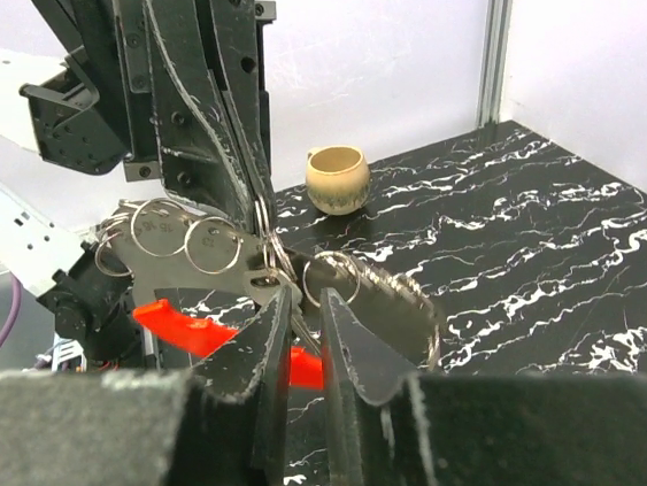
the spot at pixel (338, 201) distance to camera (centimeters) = 69.0
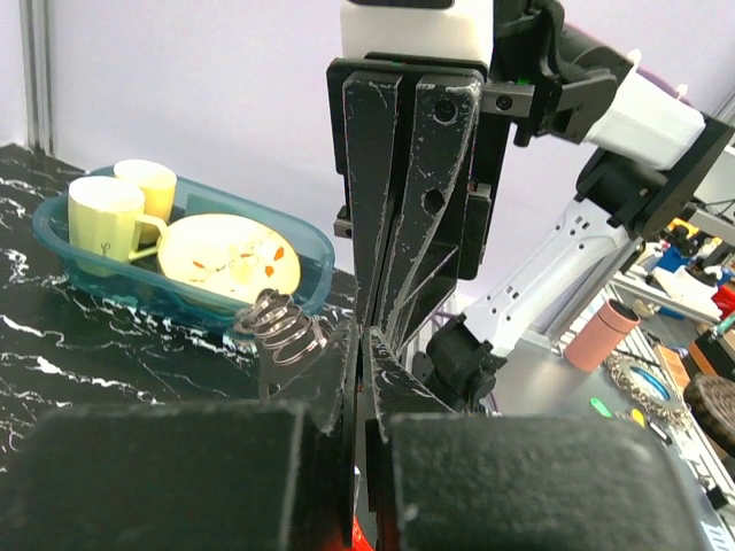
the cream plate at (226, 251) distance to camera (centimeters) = 66.7
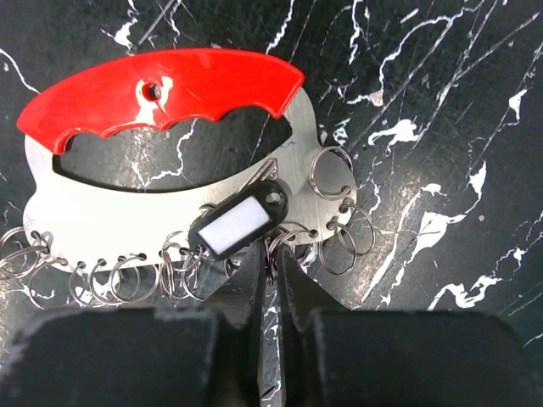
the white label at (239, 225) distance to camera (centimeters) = 14.4
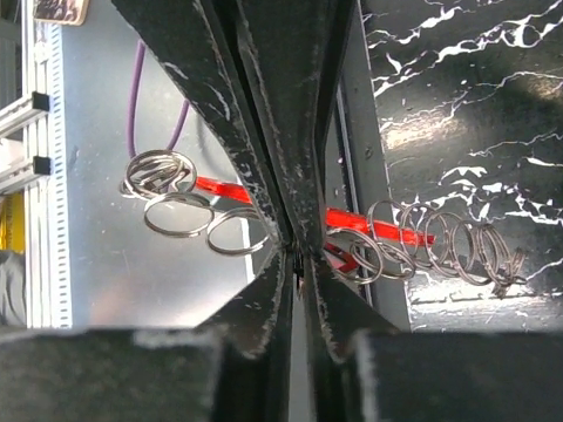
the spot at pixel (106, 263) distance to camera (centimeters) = 64.3
